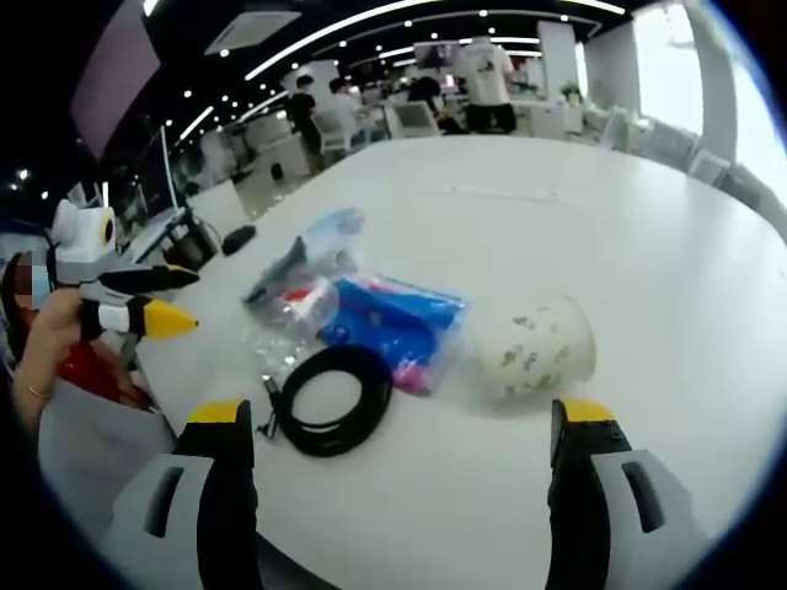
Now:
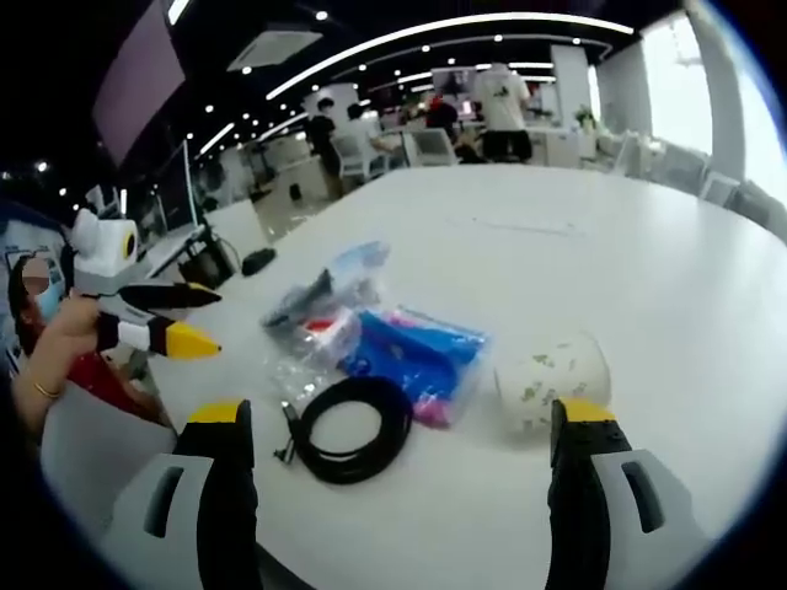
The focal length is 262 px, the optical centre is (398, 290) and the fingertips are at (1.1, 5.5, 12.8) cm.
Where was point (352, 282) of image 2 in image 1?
[328, 251]
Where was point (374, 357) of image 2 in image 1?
[352, 324]
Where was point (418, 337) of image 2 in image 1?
[397, 303]
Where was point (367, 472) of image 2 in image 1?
[349, 443]
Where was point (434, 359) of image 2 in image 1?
[413, 325]
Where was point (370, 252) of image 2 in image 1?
[345, 220]
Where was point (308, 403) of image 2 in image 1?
[288, 375]
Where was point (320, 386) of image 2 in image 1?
[300, 357]
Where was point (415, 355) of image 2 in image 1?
[393, 322]
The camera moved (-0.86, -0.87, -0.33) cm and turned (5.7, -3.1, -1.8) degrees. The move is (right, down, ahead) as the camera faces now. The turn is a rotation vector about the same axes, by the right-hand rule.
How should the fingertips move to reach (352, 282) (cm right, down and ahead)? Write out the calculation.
Same point in image 1: (328, 251)
Lens distortion: small
Corrected for the turn = (328, 251) rotated by (-5.7, 3.1, 1.8) degrees = (344, 276)
Parallax in x = 344 − 352 = -8 px, too small to triangulate
Depth by eye ≈ 26.3 cm
Right of the camera = (x − centre x) × depth / focal length = (352 − 398) × 26.3 / 262 = -4.6 cm
Down from the camera = (y − centre y) × depth / focal length = (282 − 290) × 26.3 / 262 = -0.8 cm
From the fingertips = (right, down, depth) − fingertips = (-4.6, -0.8, 26.3) − (1.1, 5.5, 12.8) = (-5.7, -6.3, 13.5) cm
Would the fingertips close on that exact spot? no
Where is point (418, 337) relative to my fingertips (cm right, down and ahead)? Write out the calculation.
Same point in image 1: (397, 303)
Lens distortion: small
Corrected for the turn = (397, 303) rotated by (-5.7, 3.1, 1.8) degrees = (410, 330)
Parallax in x = 410 − 418 = -8 px, too small to triangulate
Depth by eye ≈ 24.0 cm
Right of the camera = (x − centre x) × depth / focal length = (418 − 398) × 24.0 / 262 = 1.8 cm
Down from the camera = (y − centre y) × depth / focal length = (337 − 290) × 24.0 / 262 = 4.3 cm
From the fingertips = (right, down, depth) − fingertips = (1.8, 4.3, 24.0) − (1.1, 5.5, 12.8) = (0.7, -1.2, 11.2) cm
Would the fingertips close on that exact spot? no
